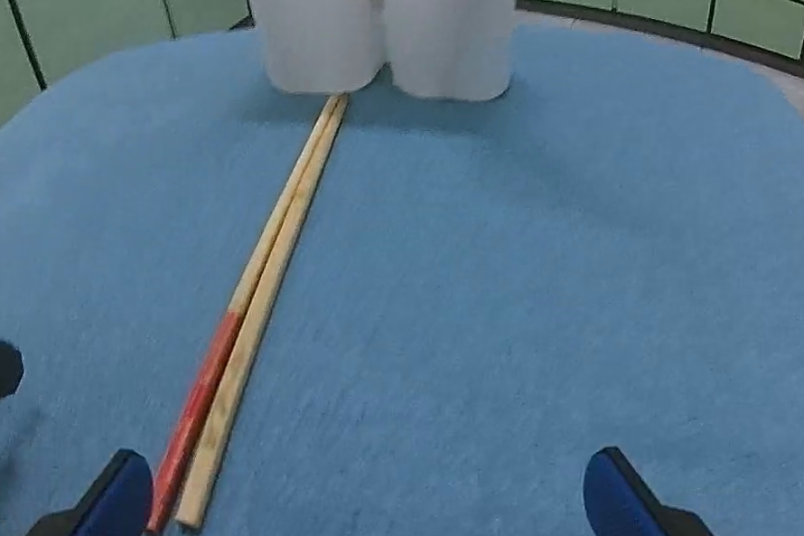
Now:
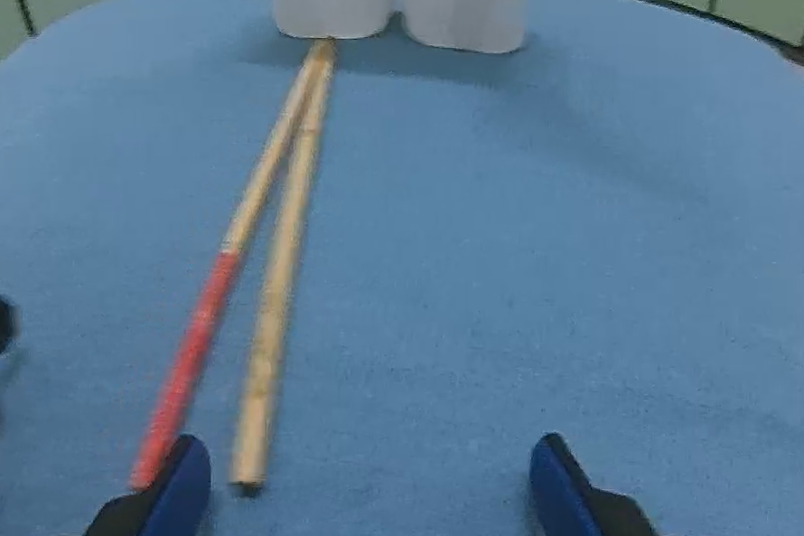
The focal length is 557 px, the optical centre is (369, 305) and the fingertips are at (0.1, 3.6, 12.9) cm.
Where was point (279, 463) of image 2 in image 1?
[275, 503]
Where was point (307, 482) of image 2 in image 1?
[299, 520]
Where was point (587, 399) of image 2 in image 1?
[575, 434]
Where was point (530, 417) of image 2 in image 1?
[520, 453]
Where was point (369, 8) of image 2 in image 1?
[357, 62]
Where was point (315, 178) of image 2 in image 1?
[311, 235]
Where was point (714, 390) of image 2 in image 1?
[701, 420]
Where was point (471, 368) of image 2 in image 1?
[460, 409]
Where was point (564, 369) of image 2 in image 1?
[551, 406]
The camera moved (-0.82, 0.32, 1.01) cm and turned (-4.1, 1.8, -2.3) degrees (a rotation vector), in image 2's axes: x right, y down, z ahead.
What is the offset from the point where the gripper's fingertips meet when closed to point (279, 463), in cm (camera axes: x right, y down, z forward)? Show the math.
Same point in image 1: (275, 503)
Lens distortion: too large to triangulate
Depth ≈ 12.9 cm
Right of the camera = (x - centre x) * depth / focal length = (279 - 369) * 12.9 / 557 = -2.1 cm
Down from the camera = (y - centre y) * depth / focal length = (463 - 305) * 12.9 / 557 = 3.7 cm
From the fingertips = (right, down, depth) - fingertips = (-2.1, 3.7, 12.9) - (0.1, 3.6, 12.9) = (-2.2, 0.1, 0.0) cm
Would the fingertips close on that exact spot? maybe
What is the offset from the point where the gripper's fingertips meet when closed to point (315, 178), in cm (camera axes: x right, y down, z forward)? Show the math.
Same point in image 1: (311, 235)
Lens distortion: small
Without the rotation = (311, 235) rotated by (4.1, -1.8, 2.3) degrees = (296, 191)
Parallax in x = 296 - 315 = -19 px
Pixels from centre = 296 - 369 = -73 px
Depth = (focal length * move right - pixels from centre * move ahead) / parallax = (557 * (-0.82) - (-73) * 1.01) / (-19) = (-456.74 - (-73.73)) / (-19) = -383.01 / (-19) = 20.2 cm
Right of the camera = (x - centre x) * depth / focal length = (315 - 369) * 20.2 / 557 = -2.0 cm
Down from the camera = (y - centre y) * depth / focal length = (178 - 305) * 20.2 / 557 = -4.6 cm
From the fingertips = (right, down, depth) - fingertips = (-2.0, -4.6, 20.2) - (0.1, 3.6, 12.9) = (-2.1, -8.2, 7.3) cm
Would the fingertips close on that exact spot? no
